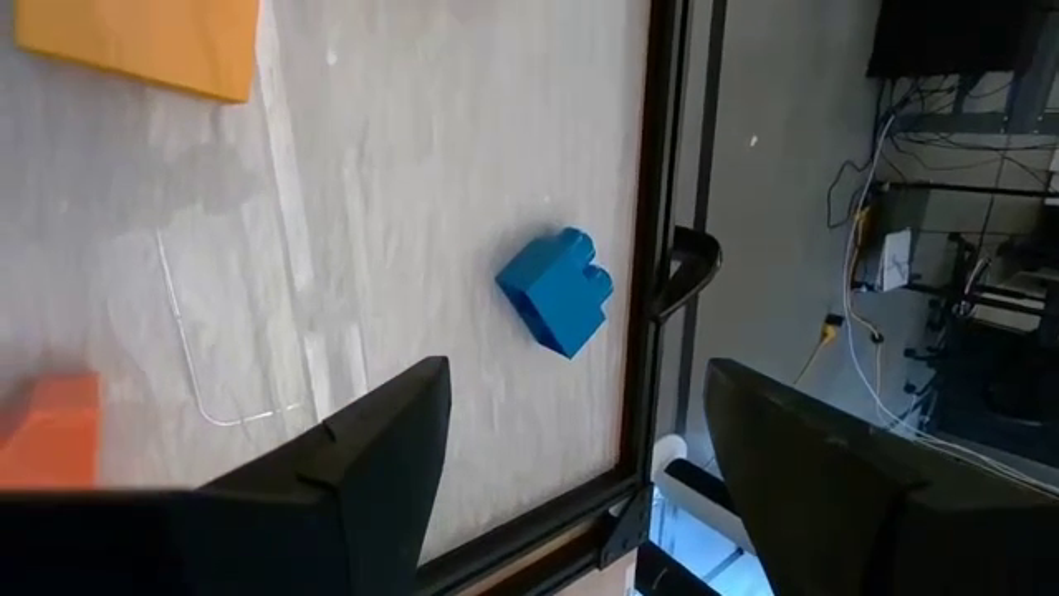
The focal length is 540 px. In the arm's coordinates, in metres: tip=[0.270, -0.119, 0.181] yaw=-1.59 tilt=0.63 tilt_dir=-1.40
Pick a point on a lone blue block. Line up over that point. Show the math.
Lone blue block: pixel (558, 293)
Spot straight below the gripper: (322, 253)
Offset right in the picture ≈ 0.128 m
Offset up in the picture ≈ -0.034 m
Picture right, in the arm's axes = (cos(yaw), sin(yaw)) = (cos(-1.59), sin(-1.59)) = (-0.019, -1.000)
Picture up, in the arm's axes = (-sin(yaw), cos(yaw)) = (1.000, -0.019)
Move = offset right * picture right + offset up * picture up = 0.128 * (-0.019, -1.000) + (-0.034) * (1.000, -0.019) = (-0.036, -0.127) m
New position = tip + move = (0.270, -0.119) + (-0.036, -0.127) = (0.234, -0.246) m
Length of the move = sqrt((-0.036)^2 + (-0.127)^2) = 0.132 m
Lined up already (within 0.02 m)? 0.132 >= 0.02, so no
